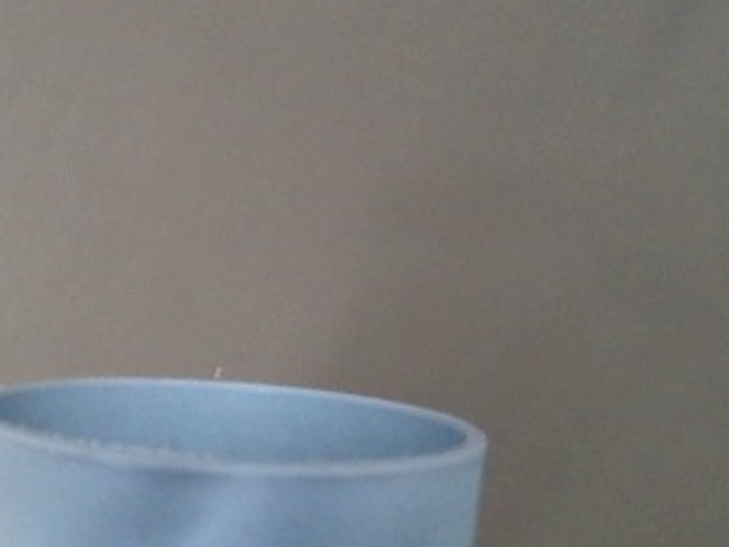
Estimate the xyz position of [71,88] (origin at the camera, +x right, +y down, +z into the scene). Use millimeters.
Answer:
(-158, -99, 497)

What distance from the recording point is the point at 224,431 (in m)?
0.182

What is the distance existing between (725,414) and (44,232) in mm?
420

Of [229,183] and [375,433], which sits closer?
[375,433]

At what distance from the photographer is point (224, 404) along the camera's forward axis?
18.1cm

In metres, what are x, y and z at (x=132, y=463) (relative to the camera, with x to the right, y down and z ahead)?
(-0.026, 0.021, 0.102)

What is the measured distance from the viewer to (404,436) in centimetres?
19.7

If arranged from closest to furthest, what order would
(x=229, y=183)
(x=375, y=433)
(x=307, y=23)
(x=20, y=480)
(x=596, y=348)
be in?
(x=20, y=480), (x=375, y=433), (x=307, y=23), (x=229, y=183), (x=596, y=348)

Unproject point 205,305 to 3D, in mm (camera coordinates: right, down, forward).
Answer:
(-95, 19, 550)

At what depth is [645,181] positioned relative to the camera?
531mm

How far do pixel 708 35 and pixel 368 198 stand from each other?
190 mm

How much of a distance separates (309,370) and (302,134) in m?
0.146

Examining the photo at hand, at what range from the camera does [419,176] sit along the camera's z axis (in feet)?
1.722

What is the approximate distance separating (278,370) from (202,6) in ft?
0.710

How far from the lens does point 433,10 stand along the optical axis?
19.33 inches

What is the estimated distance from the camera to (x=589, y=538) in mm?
623

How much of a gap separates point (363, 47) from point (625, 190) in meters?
0.164

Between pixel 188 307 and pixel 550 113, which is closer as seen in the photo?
pixel 550 113

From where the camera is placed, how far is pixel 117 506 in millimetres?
103

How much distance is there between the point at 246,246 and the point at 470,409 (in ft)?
0.562

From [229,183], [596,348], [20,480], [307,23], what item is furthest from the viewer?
[596,348]

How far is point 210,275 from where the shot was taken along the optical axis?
0.542 meters

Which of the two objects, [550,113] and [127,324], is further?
[127,324]
